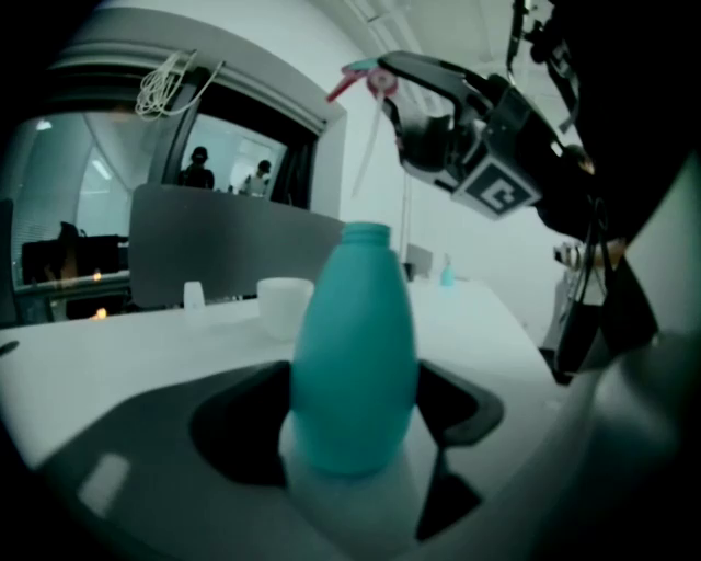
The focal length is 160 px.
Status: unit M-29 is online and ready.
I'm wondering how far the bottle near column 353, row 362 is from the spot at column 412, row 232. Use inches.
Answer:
74.4
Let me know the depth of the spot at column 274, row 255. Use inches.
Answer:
15.8
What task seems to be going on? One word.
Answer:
Assembly
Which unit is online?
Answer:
The unit online is M-29.
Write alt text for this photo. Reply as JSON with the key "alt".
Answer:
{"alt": "Fisheye view of a teal bottle without its cap held by a dark gripper over a white table, with a second robotic gripper holding a pink and white piece above."}
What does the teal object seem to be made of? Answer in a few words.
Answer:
Probably smooth plastic
